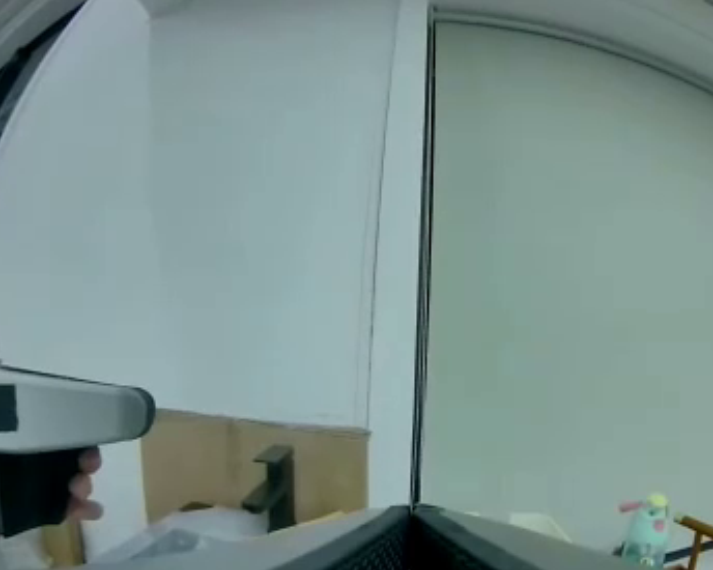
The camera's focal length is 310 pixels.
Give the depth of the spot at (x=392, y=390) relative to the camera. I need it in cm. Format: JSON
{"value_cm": 61.6}
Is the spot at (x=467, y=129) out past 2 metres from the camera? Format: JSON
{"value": false}
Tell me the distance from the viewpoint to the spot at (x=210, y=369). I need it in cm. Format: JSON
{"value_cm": 72.9}
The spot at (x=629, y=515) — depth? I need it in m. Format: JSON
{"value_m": 0.570}
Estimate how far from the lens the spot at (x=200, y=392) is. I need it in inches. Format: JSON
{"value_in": 28.3}
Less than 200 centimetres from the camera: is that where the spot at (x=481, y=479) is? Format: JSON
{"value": true}
